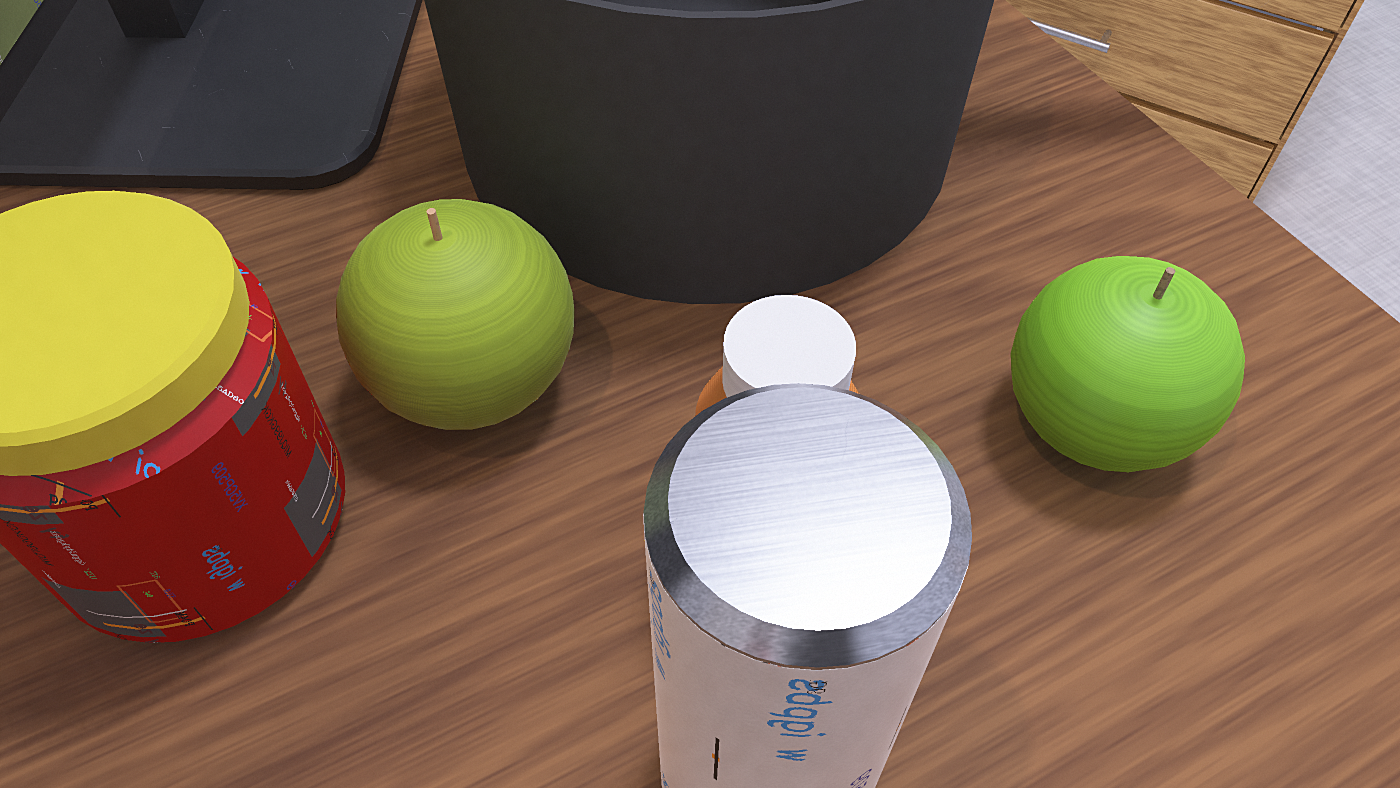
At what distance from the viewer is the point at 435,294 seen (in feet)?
0.972

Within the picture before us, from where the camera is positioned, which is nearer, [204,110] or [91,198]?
[91,198]

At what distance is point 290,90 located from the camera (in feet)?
1.415

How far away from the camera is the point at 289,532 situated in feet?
0.953

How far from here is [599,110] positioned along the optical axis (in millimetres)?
315

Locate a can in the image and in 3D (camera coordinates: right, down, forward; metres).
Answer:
[796, 586], at (0.015, 0.029, 0.163)

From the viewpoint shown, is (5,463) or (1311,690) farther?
(1311,690)

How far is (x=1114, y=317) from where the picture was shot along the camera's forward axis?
0.977 ft

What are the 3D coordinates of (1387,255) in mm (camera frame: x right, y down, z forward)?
(875, -176, 1378)

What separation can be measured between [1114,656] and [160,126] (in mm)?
386

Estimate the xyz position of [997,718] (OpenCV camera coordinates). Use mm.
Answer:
(79, 86, 288)

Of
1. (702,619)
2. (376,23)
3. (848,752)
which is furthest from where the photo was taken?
(376,23)

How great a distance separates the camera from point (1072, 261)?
1.282 ft

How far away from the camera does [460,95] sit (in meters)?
0.361

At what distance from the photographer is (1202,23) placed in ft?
3.980

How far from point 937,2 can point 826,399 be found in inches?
6.76

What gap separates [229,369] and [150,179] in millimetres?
194

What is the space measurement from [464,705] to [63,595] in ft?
0.347
